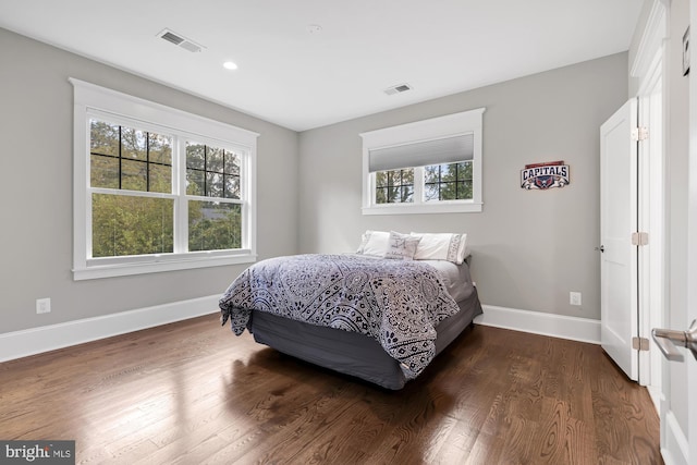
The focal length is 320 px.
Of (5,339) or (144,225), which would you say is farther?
(144,225)

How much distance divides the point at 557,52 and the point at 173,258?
14.8ft

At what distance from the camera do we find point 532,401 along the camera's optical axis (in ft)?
6.56

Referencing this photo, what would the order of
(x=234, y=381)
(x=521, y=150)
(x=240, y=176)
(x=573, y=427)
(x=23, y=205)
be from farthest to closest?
1. (x=240, y=176)
2. (x=521, y=150)
3. (x=23, y=205)
4. (x=234, y=381)
5. (x=573, y=427)

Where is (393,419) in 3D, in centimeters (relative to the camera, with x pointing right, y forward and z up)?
(26, 181, -106)

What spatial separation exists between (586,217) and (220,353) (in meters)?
3.63

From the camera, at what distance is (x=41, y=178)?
2805 mm

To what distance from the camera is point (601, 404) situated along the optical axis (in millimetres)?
1966

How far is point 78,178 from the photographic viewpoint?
3008mm

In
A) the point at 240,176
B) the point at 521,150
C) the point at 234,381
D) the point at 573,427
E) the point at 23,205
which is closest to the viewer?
the point at 573,427

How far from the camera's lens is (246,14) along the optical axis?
7.96 feet

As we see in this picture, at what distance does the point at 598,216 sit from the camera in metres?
3.03

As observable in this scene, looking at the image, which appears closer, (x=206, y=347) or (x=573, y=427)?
(x=573, y=427)

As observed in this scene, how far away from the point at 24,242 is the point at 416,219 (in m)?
3.89

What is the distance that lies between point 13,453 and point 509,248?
3.98m

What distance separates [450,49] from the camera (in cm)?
288

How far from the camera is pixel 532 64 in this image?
3170 millimetres

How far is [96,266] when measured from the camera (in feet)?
10.2

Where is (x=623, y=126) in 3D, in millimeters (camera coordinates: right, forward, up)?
(2073, 2404, 796)

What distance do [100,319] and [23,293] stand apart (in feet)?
2.07

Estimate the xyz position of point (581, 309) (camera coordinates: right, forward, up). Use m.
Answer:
(2.25, 3.09, -0.75)

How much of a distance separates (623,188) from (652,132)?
41 centimetres

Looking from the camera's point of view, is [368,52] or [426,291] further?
[368,52]
